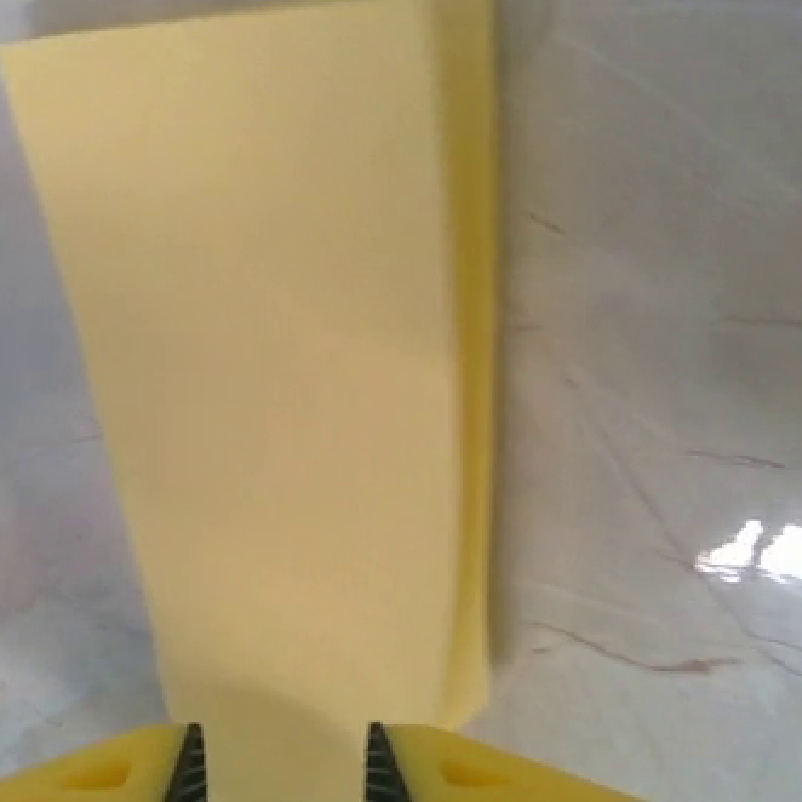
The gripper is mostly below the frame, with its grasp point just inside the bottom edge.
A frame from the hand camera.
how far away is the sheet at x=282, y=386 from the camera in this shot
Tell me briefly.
155 millimeters or so.
